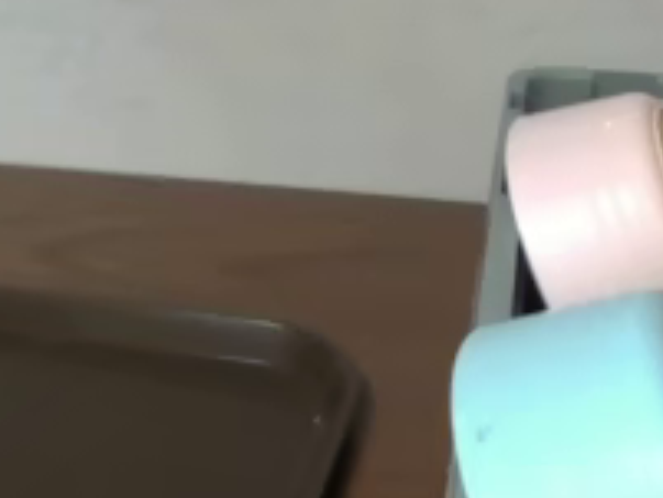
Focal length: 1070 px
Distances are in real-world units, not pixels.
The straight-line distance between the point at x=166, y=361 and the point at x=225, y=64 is twenty-two centimetres.
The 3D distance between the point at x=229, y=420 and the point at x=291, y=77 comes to twenty-five centimetres.
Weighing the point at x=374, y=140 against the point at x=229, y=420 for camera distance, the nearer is the point at x=229, y=420.
